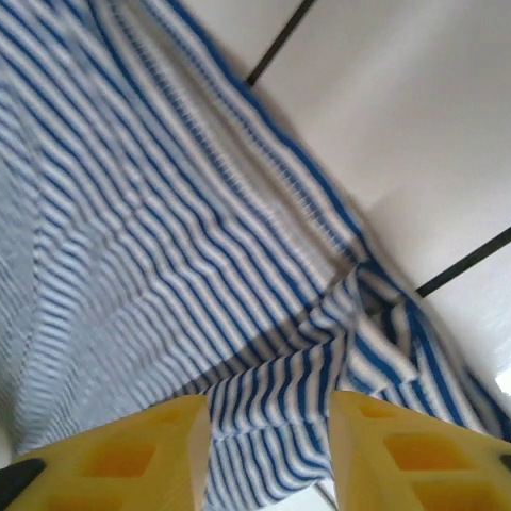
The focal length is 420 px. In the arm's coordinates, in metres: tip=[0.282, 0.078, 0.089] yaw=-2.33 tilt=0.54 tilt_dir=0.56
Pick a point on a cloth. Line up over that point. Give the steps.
Cloth: pixel (134, 247)
Spot straight below the gripper: (371, 289)
Error right in the image: about -0.125 m
Error up in the image: about -0.001 m
Image right, in the arm's axes = (cos(yaw), sin(yaw)) = (cos(-2.33), sin(-2.33)) = (-0.688, -0.725)
Image up, in the arm's axes = (-sin(yaw), cos(yaw)) = (0.725, -0.688)
Move = error right * image right + error up * image up = -0.125 * (-0.688, -0.725) + (-0.001) * (0.725, -0.688) = (0.085, 0.091) m
New position = tip + move = (0.282, 0.078) + (0.085, 0.091) = (0.367, 0.169) m
Length of the move = sqrt(0.085^2 + 0.091^2) = 0.125 m
Already lined up (within 0.02 m)? 0.125 >= 0.02, so no
